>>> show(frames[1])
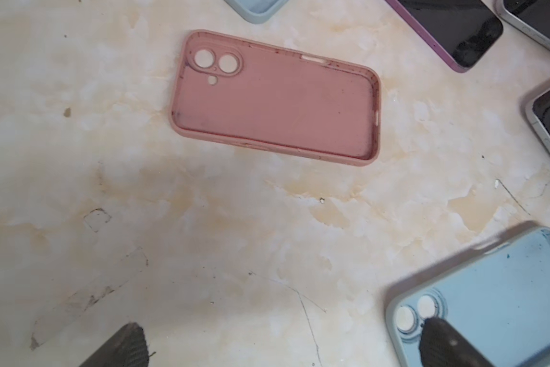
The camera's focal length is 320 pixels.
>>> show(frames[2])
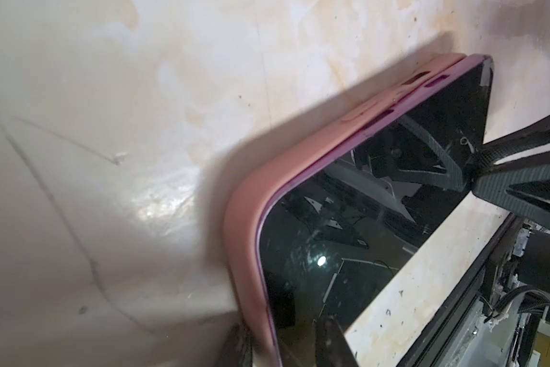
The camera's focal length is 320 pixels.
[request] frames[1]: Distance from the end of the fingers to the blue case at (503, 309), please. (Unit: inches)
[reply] 8.1
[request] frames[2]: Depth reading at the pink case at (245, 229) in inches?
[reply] 3.0
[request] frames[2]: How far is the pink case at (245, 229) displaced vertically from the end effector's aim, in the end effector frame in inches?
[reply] up: 1.6
